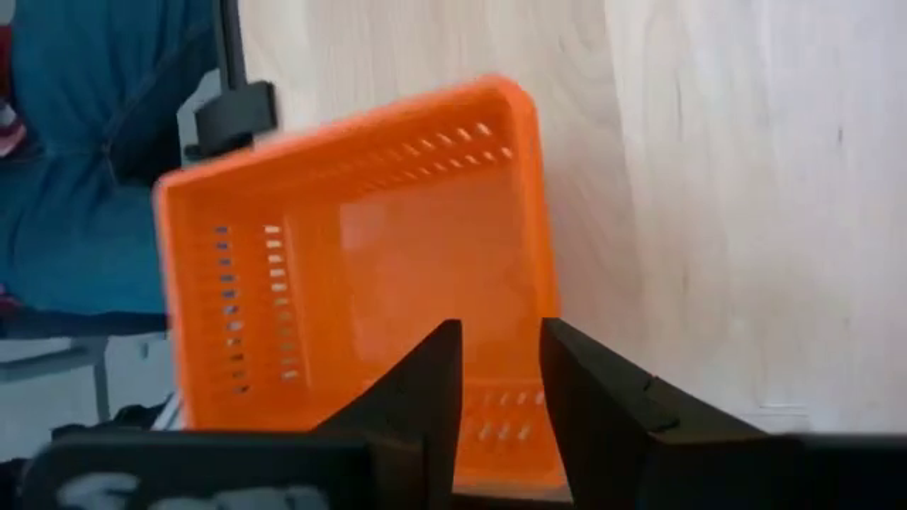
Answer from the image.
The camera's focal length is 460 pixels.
Input: In which direction and by how much should the end effector translate sideways to align with the orange basket at (370, 255)? Answer in millimetres. Roughly is fine. Positive means right.
Output: -51
Input: How much further along its pointing direction must the tool tip go to reach the level of the orange basket at (370, 255)? Answer in millimetres. Roughly is fine.
Output: 111
